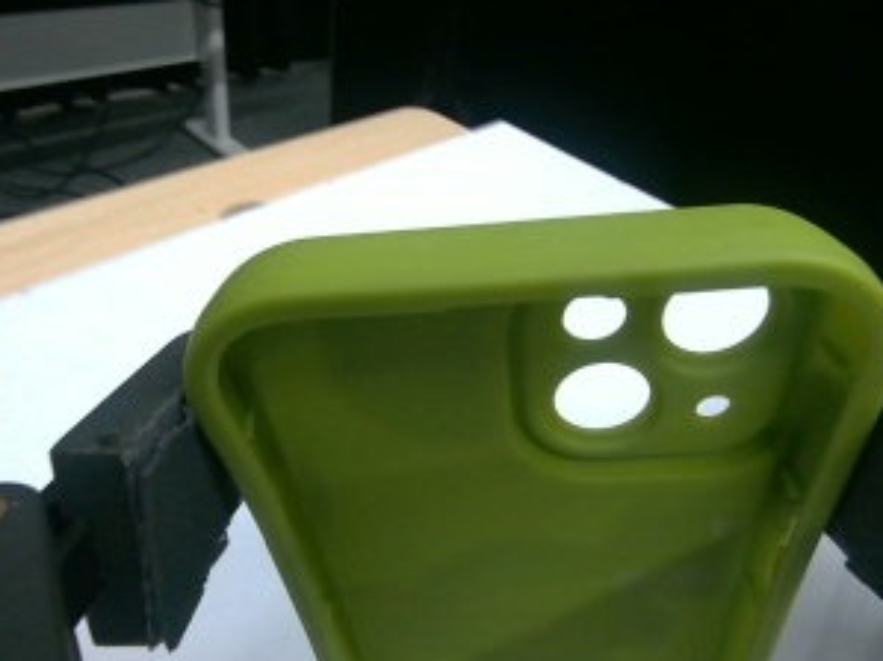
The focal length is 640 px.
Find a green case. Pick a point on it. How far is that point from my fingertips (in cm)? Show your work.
Where the fingertips would meet: pixel (512, 355), depth ≈ 11.4 cm
Green case: pixel (497, 535), depth ≈ 9.4 cm
Ahead = object depth − fingertip depth = 9.4 − 11.4 = -2.0 cm
Right of the fingertips ≈ -0.4 cm
Down from the fingertips ≈ 2.5 cm
Distance = √(ahead² + right² + down²) = √((-2.0)² + (-0.4)² + 2.5²) = 3.2 cm
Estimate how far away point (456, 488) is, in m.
0.09
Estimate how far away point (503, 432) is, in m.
0.08
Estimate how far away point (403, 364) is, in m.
0.08
